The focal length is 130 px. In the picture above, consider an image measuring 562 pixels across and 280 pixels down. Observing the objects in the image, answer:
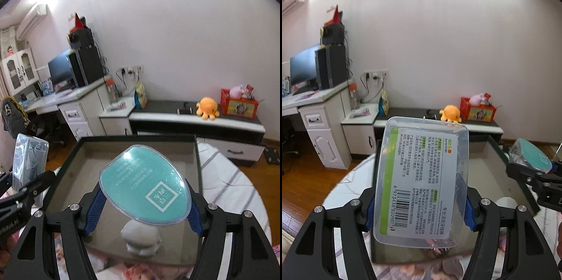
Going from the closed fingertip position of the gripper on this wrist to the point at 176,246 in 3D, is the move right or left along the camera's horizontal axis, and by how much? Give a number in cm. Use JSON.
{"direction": "right", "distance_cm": 5.1}

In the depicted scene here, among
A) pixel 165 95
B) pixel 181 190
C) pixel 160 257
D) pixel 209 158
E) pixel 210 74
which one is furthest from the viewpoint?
pixel 165 95

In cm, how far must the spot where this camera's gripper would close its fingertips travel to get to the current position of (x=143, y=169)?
4.0

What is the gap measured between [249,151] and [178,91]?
87.0cm

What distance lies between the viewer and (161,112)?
3.607 feet

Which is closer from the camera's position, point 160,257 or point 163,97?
point 160,257

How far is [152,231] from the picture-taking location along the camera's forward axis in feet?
0.418

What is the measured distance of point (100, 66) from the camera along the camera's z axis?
1160 mm

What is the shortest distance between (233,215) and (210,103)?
3.265 ft

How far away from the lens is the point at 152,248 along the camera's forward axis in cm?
11.8

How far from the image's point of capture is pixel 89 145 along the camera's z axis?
0.334 meters

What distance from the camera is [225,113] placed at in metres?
0.939

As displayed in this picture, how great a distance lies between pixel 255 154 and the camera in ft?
2.756

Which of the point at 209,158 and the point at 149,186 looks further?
the point at 209,158

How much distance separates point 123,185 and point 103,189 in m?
0.015

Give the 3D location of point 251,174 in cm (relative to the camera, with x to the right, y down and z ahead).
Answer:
(101.7, 29.8, 85.6)

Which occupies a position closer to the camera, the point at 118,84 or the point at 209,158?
the point at 209,158

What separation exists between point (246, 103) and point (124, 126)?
109.0 centimetres

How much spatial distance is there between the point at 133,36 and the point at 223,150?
129.4 cm

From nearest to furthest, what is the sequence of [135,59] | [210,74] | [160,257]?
[160,257] < [210,74] < [135,59]

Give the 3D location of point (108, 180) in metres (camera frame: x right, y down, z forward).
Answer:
(-0.023, 0.029, 0.091)

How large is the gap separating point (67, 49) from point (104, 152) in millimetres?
1657

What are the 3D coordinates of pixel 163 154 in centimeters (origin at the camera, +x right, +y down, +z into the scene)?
(5.3, 3.2, 29.7)

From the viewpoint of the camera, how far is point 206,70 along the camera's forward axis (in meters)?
0.955

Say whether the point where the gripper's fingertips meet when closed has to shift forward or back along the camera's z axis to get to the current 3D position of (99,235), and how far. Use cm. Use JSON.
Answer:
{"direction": "forward", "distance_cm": 5.1}

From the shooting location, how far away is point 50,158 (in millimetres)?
1567

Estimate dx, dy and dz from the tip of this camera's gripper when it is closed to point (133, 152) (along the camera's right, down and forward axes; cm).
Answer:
(-0.9, -3.4, -2.0)
